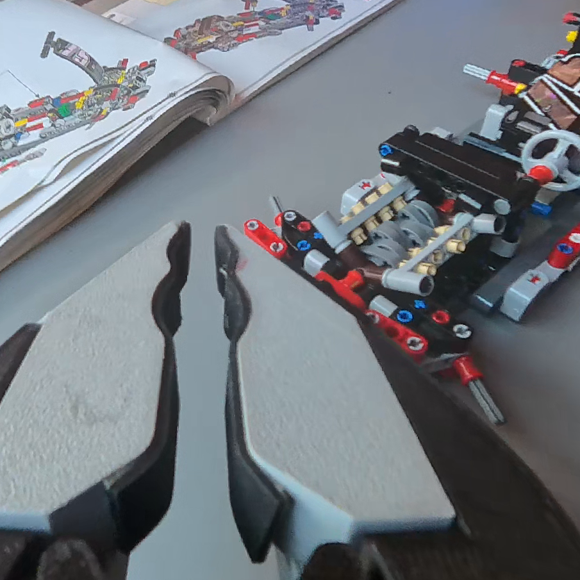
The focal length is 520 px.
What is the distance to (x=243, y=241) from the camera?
0.121m

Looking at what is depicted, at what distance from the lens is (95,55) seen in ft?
1.043

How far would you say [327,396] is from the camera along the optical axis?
0.083 m

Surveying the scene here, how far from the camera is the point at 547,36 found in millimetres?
358

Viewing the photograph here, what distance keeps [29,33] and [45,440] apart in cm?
35.6

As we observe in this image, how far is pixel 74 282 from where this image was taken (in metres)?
0.232

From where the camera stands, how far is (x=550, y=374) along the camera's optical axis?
203 millimetres

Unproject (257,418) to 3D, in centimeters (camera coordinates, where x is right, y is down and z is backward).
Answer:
(-0.5, 1.9, -7.8)

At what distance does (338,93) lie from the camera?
32.6 cm

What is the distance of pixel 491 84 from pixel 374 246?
0.525ft

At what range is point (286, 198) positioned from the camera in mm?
266

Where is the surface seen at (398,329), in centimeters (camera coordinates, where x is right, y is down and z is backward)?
(3.5, 1.3, -18.2)

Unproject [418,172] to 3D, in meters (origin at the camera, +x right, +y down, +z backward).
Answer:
(0.047, -0.045, -0.205)

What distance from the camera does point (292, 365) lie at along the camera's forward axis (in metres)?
0.088
